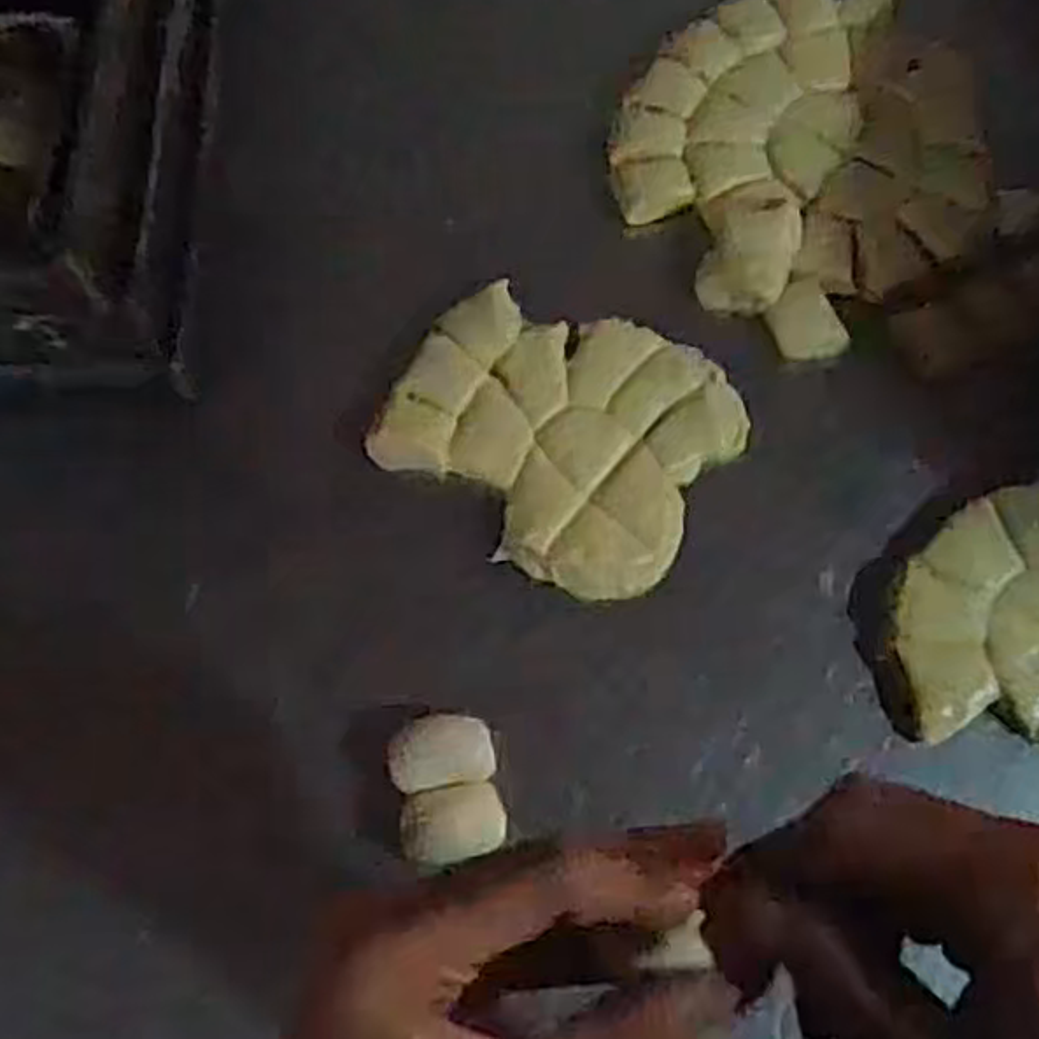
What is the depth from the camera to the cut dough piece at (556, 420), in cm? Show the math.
Opposite edges: (407, 363), (683, 538)
Real span across the view: about 15.3 cm
Span in pixels = sqrt((683 - 407)^2 + (538 - 363)^2) = 327 px
Focal length: about 1180 px
Depth = focal length * real span / span in pixels = 1180 * 15.3 / 327 = 55.2 cm
